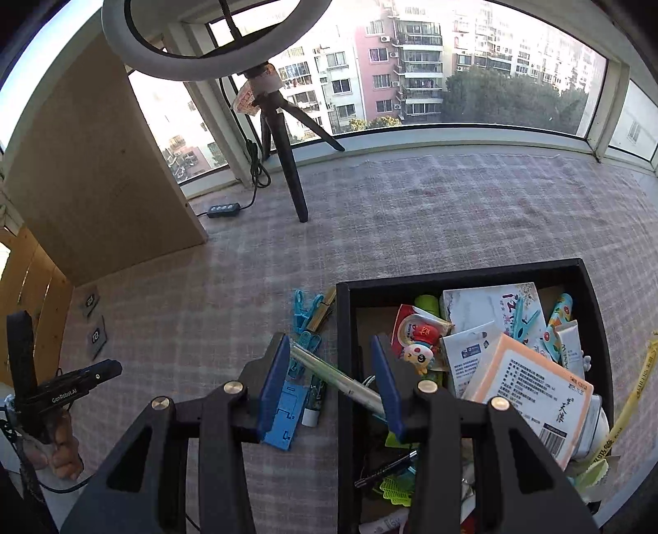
How far away does the spot at pixel x=411, y=196 sit from the point where this was shot? Answer: approx. 34.5 cm
Can you see the small tube? True or false? Answer: true
Depth to the black tripod, please. Answer: approx. 30.1 cm
